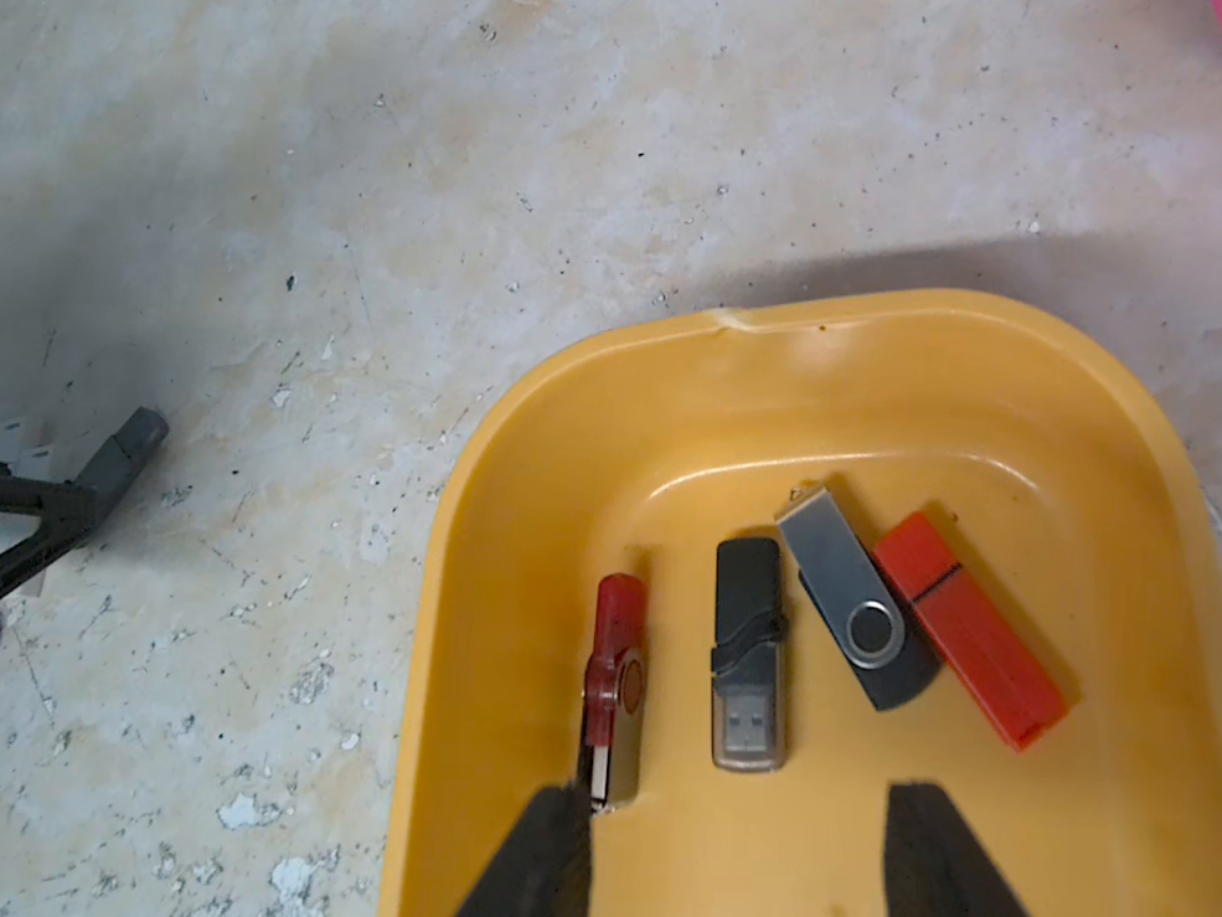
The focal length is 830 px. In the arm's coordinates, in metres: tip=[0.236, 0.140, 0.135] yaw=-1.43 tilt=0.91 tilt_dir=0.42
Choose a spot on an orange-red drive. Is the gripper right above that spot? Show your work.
Orange-red drive: at (999, 670)
Where the gripper would land: (874, 785)
Offset right in the picture ~ 0.033 m
Offset up in the picture ~ 0.024 m
Picture right, in the arm's axes = (cos(yaw), sin(yaw)) = (cos(-1.43), sin(-1.43)) = (0.140, -0.990)
Picture up, in the arm's axes = (-sin(yaw), cos(yaw)) = (0.990, 0.140)
Move = offset right * picture right + offset up * picture up = 0.033 * (0.140, -0.990) + 0.024 * (0.990, 0.140) = (0.028, -0.029) m
New position = tip + move = (0.236, 0.140) + (0.028, -0.029) = (0.264, 0.111) m
Length of the move = sqrt(0.028**2 + (-0.029)**2) = 0.040 m
Lined up (within 0.02 m)? 0.040 >= 0.02, so no
